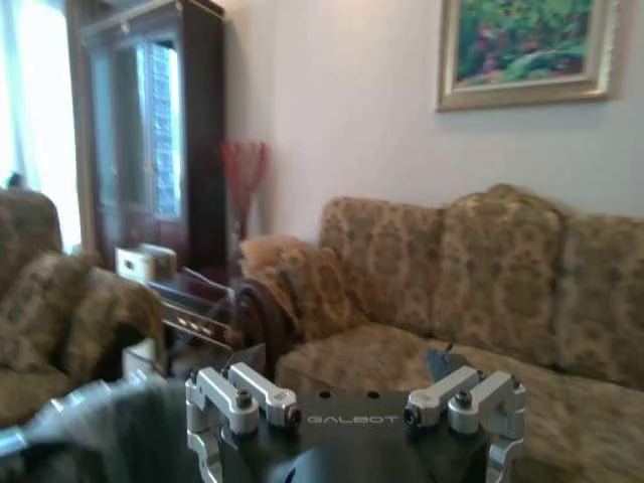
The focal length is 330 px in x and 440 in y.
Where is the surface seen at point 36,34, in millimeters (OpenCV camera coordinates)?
(-2776, -1534, 3149)

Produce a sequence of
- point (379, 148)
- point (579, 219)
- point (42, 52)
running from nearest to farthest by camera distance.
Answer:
point (579, 219)
point (379, 148)
point (42, 52)

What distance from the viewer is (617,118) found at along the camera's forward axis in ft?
5.115

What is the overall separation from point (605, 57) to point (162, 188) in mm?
3045

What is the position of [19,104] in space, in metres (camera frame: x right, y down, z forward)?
(-2.877, -1.009, 3.078)

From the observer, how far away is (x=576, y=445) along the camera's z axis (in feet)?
3.265

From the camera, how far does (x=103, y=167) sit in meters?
3.404

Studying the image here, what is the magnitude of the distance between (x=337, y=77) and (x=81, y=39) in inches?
113.35

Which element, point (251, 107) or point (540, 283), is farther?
point (251, 107)

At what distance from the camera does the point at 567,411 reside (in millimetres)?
1154

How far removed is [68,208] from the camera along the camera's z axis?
3438 mm

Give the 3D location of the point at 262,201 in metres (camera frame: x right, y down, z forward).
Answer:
(-0.522, -0.283, 2.746)

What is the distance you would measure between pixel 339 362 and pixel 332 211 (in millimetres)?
849

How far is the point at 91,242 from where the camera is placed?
11.507 ft

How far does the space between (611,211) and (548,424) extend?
3.329 ft

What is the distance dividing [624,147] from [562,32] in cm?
51.4

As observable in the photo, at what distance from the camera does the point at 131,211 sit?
3.143 meters

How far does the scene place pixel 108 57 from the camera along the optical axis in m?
3.187

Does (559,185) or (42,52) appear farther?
(42,52)

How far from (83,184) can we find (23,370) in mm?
2791

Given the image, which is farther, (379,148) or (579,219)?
(379,148)

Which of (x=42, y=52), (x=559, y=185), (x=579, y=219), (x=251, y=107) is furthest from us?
(x=42, y=52)

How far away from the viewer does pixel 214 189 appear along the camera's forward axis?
2843mm
